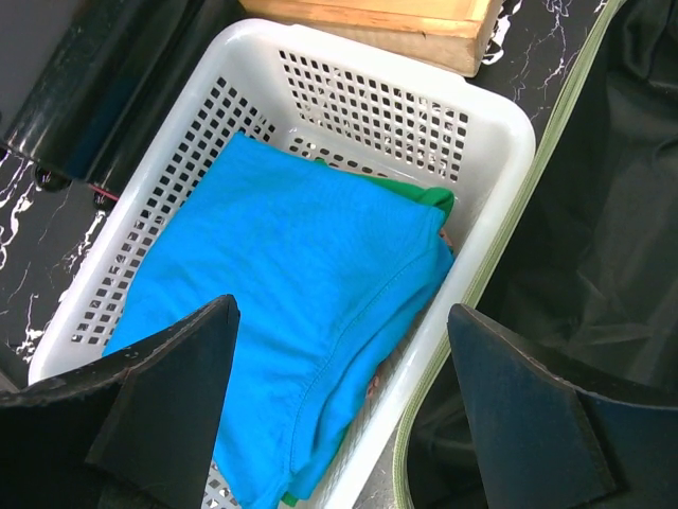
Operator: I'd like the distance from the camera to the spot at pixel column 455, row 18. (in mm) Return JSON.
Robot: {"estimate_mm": 336}
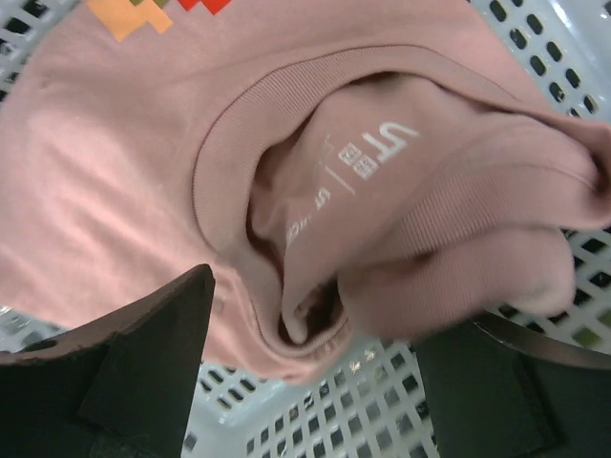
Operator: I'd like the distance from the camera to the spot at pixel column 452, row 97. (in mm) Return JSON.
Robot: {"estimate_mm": 112}
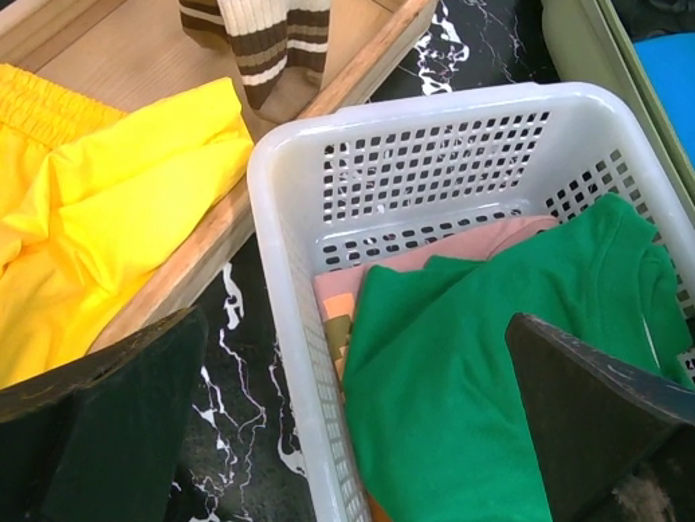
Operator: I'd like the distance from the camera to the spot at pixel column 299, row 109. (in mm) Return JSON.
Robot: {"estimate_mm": 393}
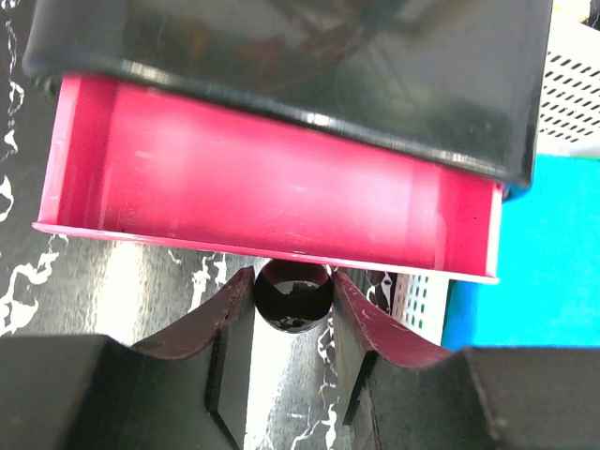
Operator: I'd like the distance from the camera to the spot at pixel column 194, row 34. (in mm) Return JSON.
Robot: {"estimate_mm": 102}
